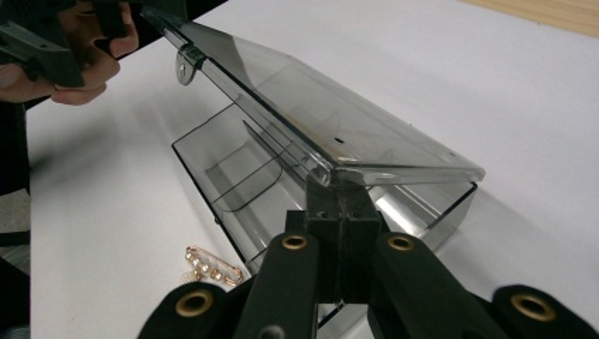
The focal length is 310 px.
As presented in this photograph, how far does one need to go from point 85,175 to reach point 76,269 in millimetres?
114

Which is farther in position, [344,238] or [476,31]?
[476,31]

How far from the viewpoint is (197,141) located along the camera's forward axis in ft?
0.841

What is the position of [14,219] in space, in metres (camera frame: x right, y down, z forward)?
(-1.132, 0.200, 1.216)

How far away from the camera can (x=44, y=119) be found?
42.9 cm

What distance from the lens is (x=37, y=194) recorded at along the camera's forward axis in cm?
33.1

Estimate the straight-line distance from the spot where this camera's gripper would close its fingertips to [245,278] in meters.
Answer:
0.128

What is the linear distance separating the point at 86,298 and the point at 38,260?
0.080 meters

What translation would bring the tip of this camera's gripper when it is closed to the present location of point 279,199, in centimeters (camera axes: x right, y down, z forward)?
(-2.5, 1.7, 13.0)

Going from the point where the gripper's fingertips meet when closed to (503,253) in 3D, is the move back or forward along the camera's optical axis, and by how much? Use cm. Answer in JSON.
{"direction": "forward", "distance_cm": 6.7}

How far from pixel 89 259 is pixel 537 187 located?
0.343m

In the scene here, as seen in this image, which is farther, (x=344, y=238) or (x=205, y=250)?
(x=205, y=250)

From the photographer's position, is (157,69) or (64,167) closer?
(64,167)

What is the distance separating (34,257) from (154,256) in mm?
131

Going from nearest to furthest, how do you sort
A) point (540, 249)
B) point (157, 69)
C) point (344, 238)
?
point (344, 238)
point (540, 249)
point (157, 69)

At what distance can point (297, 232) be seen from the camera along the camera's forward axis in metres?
0.073

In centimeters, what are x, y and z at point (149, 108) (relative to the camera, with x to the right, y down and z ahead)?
(-18.4, -7.5, 37.6)

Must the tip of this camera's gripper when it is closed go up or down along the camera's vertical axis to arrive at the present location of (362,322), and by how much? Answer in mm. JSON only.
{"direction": "down", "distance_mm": 82}

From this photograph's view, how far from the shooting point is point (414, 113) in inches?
10.24

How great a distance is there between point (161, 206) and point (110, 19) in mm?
155

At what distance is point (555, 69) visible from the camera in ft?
0.822

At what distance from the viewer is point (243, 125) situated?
274 mm

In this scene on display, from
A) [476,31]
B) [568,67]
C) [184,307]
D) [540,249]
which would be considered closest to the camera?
[184,307]

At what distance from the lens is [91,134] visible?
0.374 metres

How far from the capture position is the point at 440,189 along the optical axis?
21.2 centimetres

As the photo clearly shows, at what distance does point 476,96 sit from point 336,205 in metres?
0.233

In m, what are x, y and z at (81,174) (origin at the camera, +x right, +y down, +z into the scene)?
(-0.237, 0.006, 0.332)
